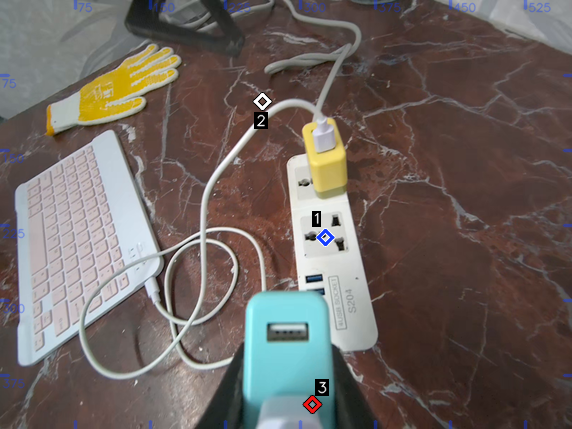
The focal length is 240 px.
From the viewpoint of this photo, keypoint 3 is six centimetres away.
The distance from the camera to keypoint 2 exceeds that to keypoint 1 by thirteen centimetres.
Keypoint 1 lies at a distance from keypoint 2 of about twenty-two centimetres.
